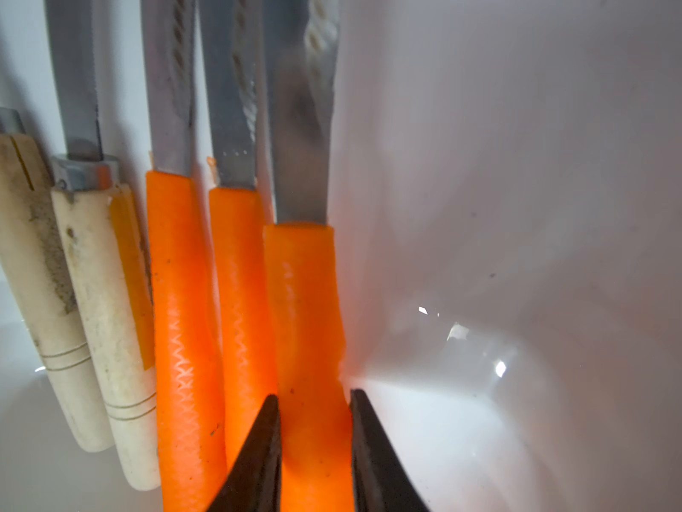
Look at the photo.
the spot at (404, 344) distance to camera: 10 centimeters.
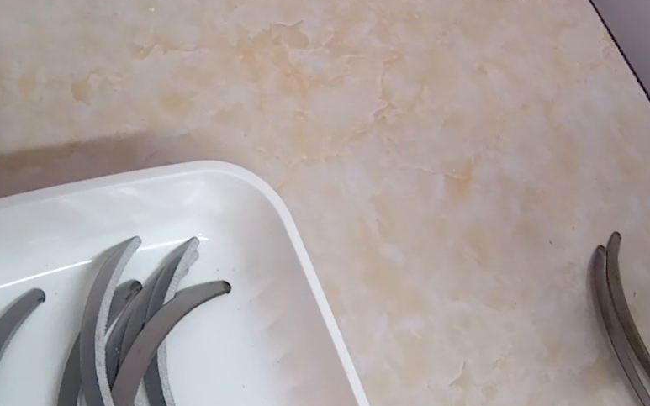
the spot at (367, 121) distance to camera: 53 centimeters.
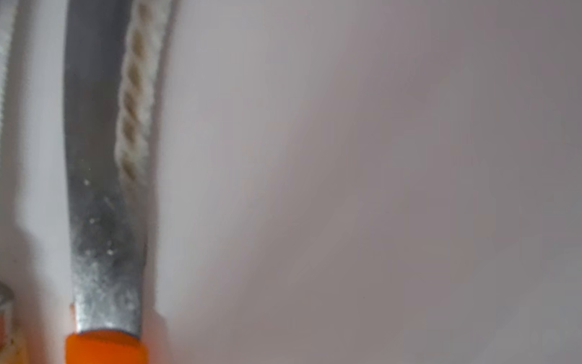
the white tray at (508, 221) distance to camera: 8 centimeters.
